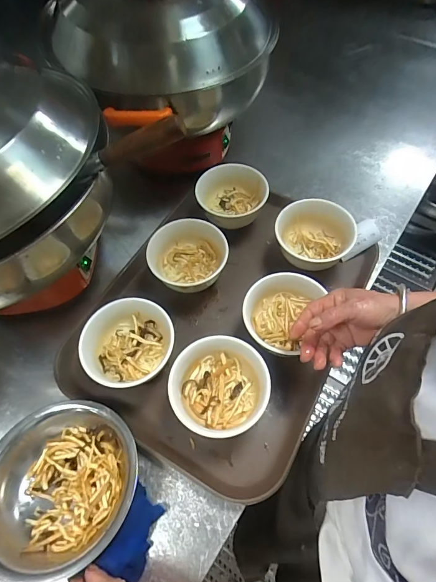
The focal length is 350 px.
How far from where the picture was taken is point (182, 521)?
1.439ft

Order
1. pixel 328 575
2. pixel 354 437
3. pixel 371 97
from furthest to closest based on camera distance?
pixel 371 97, pixel 328 575, pixel 354 437

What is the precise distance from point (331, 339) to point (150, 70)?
0.472m

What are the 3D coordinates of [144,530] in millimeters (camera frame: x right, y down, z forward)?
(-91, 296, 430)

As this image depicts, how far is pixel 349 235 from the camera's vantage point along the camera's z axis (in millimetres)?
608

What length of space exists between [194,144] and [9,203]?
0.346 meters

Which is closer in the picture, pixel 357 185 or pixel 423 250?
pixel 357 185

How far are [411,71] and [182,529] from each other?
1.171 meters

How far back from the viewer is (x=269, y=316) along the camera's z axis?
54.8 centimetres

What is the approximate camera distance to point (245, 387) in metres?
0.483

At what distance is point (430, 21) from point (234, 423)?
1256 millimetres

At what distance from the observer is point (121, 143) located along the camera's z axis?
395 millimetres

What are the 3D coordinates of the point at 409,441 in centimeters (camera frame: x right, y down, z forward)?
(12.1, 9.5, 21.9)

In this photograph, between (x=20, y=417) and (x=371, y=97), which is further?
(x=371, y=97)

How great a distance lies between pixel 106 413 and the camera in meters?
0.472

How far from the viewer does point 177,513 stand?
44.3 cm

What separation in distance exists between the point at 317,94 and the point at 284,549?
0.960 metres

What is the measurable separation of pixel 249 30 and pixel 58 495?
801 millimetres

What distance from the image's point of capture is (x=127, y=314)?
529mm

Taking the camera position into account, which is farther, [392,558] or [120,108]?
[120,108]

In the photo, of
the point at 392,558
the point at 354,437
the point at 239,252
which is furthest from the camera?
the point at 239,252

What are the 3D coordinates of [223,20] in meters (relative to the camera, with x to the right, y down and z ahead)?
(0.008, -0.393, 0.505)

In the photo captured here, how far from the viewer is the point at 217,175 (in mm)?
650
